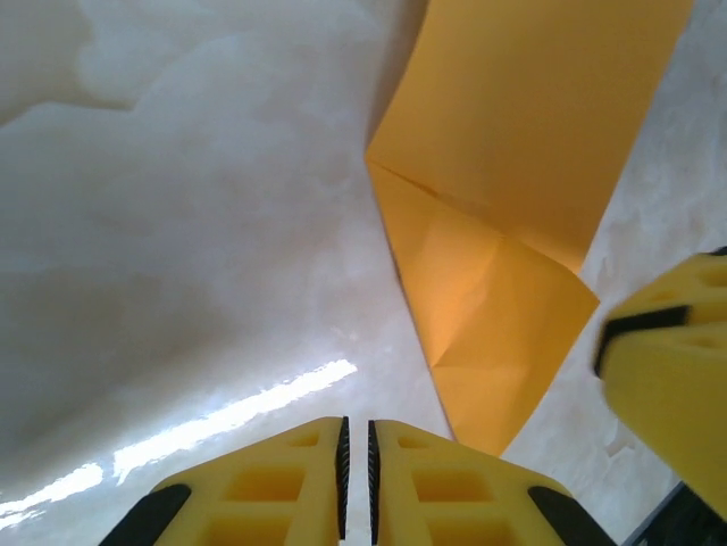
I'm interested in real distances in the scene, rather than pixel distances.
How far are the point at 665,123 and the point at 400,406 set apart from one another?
21.1cm

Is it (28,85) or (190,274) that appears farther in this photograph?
(190,274)

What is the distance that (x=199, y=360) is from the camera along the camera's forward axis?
117 millimetres

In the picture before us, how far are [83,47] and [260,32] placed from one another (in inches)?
1.65

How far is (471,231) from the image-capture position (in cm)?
15.5

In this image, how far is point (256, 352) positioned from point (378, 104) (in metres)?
0.083

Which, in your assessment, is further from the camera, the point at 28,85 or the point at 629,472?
the point at 629,472

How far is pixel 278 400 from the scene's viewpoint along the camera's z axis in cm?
13.1

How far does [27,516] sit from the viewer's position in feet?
0.329

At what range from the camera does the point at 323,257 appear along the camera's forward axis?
0.133 meters

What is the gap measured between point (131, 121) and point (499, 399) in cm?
15.3

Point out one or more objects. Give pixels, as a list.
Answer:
- creased paper [511, 193]

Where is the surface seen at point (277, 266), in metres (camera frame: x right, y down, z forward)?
(-0.022, -0.003, 0.126)

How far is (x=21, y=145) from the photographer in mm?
92

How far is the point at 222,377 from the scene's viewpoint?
121 millimetres

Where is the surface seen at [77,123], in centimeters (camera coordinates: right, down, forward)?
(-6.1, -3.3, 9.6)

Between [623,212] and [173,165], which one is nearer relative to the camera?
[173,165]

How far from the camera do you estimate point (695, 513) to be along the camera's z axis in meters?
0.307
